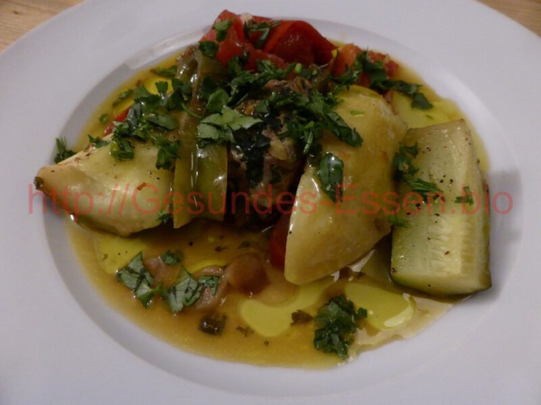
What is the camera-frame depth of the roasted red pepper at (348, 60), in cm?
21.6
